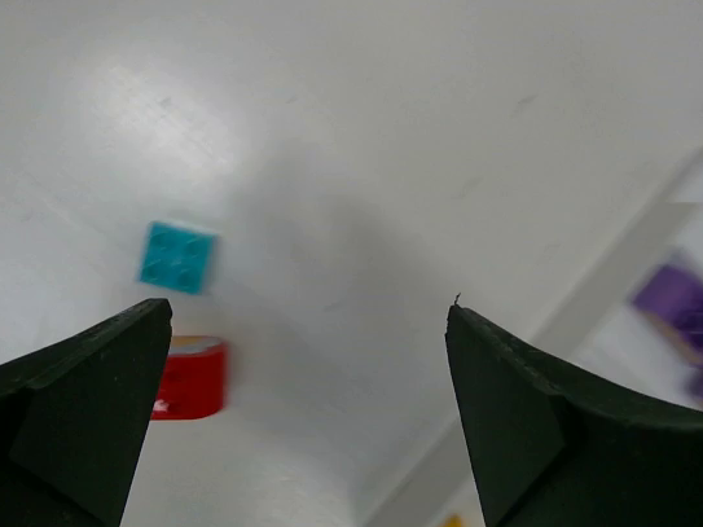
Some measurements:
Camera distance of the point at (x=486, y=108)? Give it in millimeters. -> about 288 millimetres
Where along the depth axis is the point at (x=174, y=178), counting from the camera? Give it in millimeters. -> about 262 millimetres
Give me the range from the camera to the point at (x=427, y=465). Give it in millimeters. -> about 303 millimetres
